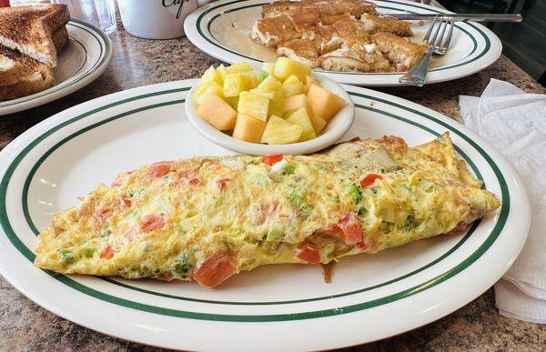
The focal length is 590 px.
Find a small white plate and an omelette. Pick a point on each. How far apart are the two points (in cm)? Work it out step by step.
Small white plate: at (285, 149), depth: about 37.5 cm
Omelette: at (264, 213), depth: about 30.9 cm
Offset across the image: about 3.9 cm
Depth offset = 37.5 - 30.9 = 6.6 cm
Distance = sqrt(offset across the image^2 + depth offset^2) = sqrt(3.9^2 + 6.6^2) = 7.7 cm
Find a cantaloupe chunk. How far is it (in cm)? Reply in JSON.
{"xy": [217, 113], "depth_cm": 39.0}
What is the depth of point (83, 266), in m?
0.295
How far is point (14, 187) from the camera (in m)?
0.348
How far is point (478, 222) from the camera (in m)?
0.339
